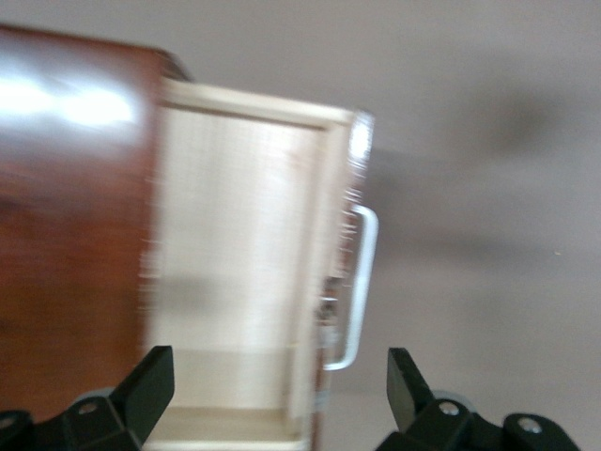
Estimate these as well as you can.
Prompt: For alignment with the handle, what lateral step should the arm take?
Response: 9.7 centimeters to the right.

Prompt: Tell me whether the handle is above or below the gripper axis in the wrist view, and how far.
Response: 5.1 centimeters up.

